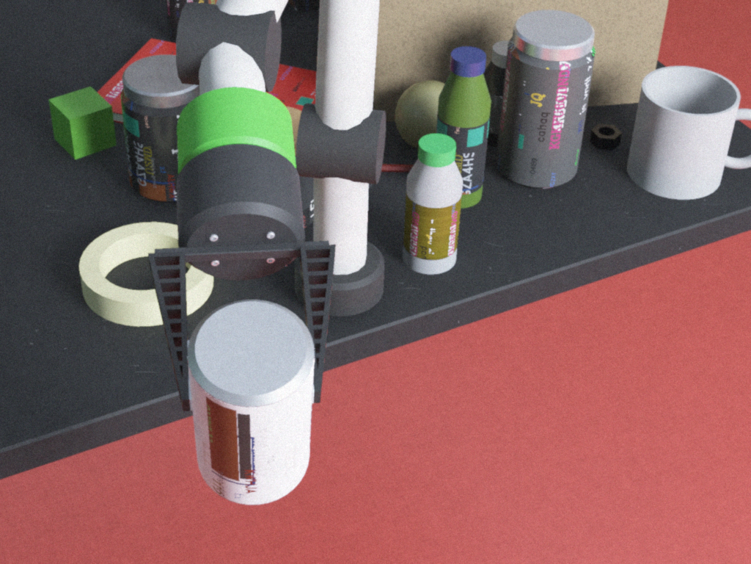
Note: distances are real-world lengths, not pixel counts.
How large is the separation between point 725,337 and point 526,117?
3.645ft

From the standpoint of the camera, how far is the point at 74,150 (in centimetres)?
121.4

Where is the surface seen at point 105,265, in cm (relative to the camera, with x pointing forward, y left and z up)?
(108.3, 22.5, 1.4)

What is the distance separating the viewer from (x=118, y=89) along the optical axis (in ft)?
4.26

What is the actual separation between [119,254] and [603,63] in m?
0.52

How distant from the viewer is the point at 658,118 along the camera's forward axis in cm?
116.2

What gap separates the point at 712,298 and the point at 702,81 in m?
1.07

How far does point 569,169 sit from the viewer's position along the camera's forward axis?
1197 millimetres

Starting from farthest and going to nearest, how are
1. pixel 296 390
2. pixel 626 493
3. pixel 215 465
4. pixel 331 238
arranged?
pixel 626 493 → pixel 331 238 → pixel 215 465 → pixel 296 390

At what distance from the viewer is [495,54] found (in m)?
1.21

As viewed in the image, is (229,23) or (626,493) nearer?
(229,23)

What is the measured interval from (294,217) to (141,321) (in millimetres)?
303

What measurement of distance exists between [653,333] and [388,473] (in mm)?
549

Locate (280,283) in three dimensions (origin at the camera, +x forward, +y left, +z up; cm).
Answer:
(108.6, 8.0, -0.2)

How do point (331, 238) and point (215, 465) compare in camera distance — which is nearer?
point (215, 465)

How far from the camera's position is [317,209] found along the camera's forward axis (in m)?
1.01

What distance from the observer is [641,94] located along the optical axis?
3.877 feet

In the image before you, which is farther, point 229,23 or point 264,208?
point 229,23

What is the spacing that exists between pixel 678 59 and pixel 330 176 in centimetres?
205.9

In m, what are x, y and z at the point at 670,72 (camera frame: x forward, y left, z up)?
(1.211, -0.276, 0.196)

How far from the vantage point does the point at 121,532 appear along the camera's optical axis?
70.38 inches

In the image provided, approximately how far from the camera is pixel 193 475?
1.87m

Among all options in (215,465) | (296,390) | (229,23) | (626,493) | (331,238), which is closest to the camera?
(296,390)
